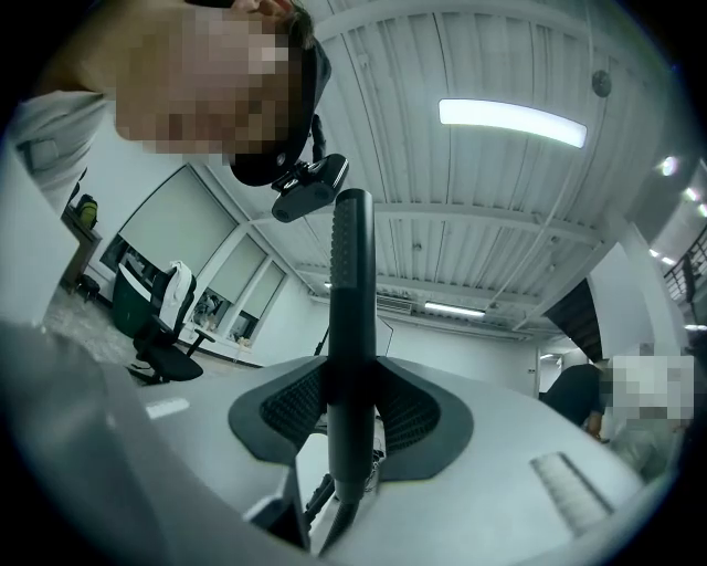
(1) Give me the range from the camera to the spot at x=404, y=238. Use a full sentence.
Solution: The spot at x=404, y=238 lies at roughly 2.38 m from the camera.
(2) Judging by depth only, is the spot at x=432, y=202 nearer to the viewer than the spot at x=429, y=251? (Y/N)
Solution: Y
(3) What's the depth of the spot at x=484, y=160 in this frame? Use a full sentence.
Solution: The depth of the spot at x=484, y=160 is 1.14 m.
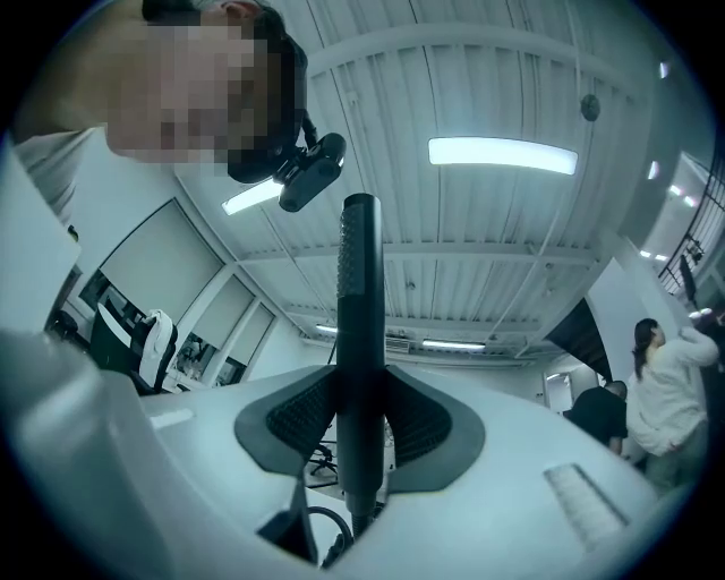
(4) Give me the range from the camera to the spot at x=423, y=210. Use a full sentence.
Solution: The spot at x=423, y=210 lies at roughly 1.61 m from the camera.
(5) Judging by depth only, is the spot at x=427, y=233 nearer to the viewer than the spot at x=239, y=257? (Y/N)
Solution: Y
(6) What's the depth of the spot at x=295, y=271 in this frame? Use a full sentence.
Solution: The depth of the spot at x=295, y=271 is 2.96 m.
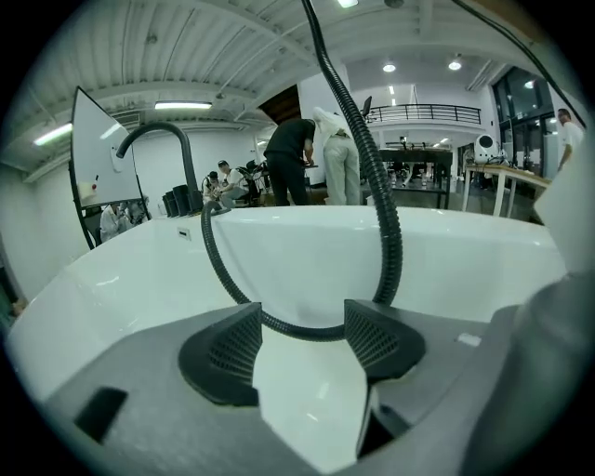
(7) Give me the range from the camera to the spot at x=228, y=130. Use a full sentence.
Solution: The spot at x=228, y=130 lies at roughly 3.43 m from the camera.
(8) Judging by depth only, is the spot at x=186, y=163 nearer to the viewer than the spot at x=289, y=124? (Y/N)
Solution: Y
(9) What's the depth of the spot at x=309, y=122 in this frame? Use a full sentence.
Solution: The depth of the spot at x=309, y=122 is 1.27 m.
